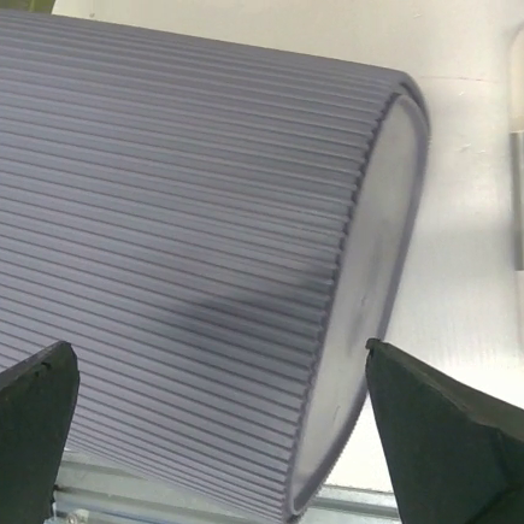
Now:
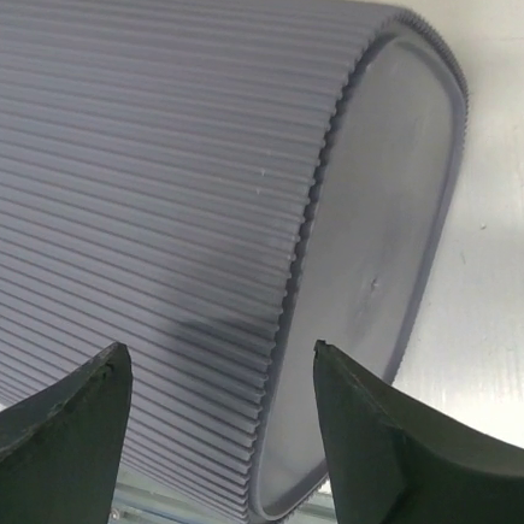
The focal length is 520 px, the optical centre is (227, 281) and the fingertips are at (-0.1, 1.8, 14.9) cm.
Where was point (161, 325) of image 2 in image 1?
[161, 316]
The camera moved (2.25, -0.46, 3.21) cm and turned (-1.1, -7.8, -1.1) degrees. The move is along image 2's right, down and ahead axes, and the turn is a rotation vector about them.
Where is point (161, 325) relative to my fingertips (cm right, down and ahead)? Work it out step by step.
In image 1: (161, 316)
Lens distortion: small
With the camera's turn undone = (161, 316) rotated by (1.1, 7.8, 1.1) degrees = (232, 305)
Parallax in x = 232 - 161 = 71 px
Pixels from centre = 232 - 227 = 5 px
Depth = (focal length · move right - pixels from centre · move ahead) / parallax = (520 · 2.25 - 5 · 3.21) / 71 = (1170 - 16.05) / 71 = 1153.95 / 71 = 16.3 cm
Right of the camera = (x - centre x) · depth / focal length = (161 - 227) · 16.3 / 520 = -2.1 cm
Down from the camera = (y - centre y) · depth / focal length = (325 - 281) · 16.3 / 520 = 1.4 cm
Offset = (right, down, depth) - fingertips = (-2.1, 1.4, 16.3) - (-0.1, 1.8, 14.9) = (-2.0, -0.4, 1.4) cm
Between the fingers? maybe
